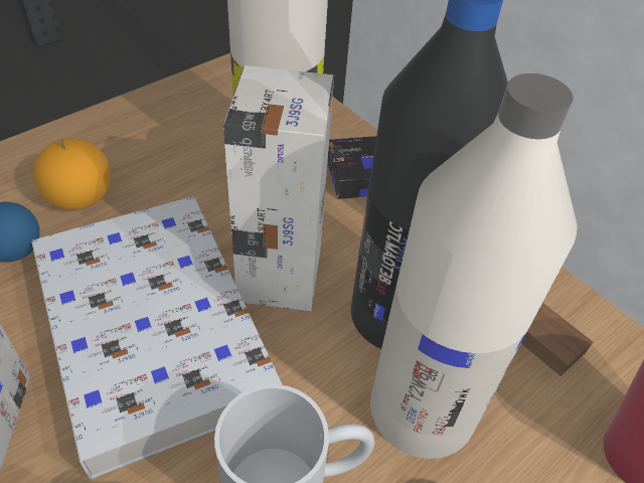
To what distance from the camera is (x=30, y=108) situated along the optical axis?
69.75 inches

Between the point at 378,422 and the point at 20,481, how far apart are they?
0.275m

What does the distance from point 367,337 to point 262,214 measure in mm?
153

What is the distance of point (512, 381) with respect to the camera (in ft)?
1.797

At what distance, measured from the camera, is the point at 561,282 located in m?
0.625

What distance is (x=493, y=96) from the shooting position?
38.2cm

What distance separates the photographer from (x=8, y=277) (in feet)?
1.941

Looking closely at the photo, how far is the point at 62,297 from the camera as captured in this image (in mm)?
540

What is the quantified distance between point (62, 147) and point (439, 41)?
0.401m

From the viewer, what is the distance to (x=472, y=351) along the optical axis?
0.381 meters

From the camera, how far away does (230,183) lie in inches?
18.68

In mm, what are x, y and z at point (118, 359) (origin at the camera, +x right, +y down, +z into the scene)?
(-163, 94, 503)

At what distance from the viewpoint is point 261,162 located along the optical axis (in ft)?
1.494

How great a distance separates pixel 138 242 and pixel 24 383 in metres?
0.155

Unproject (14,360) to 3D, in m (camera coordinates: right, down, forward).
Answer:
(-0.241, 0.094, 0.492)

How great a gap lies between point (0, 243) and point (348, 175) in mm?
342

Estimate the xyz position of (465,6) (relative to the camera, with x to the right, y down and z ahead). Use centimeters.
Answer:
(7.9, -13.0, 35.1)

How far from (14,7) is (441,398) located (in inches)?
87.68
